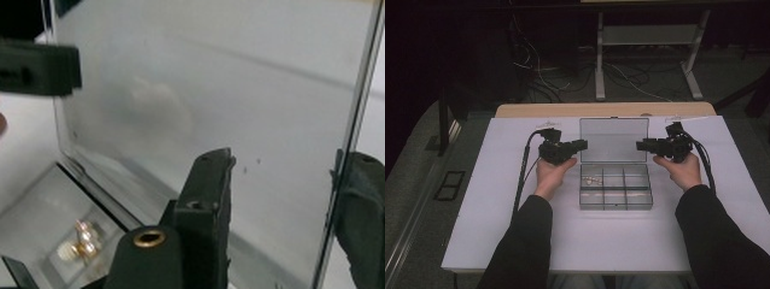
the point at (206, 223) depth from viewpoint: 0.066 meters
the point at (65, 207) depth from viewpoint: 0.280 meters
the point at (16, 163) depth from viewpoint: 0.348 meters
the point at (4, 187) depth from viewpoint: 0.332 meters
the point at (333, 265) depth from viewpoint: 0.168 meters
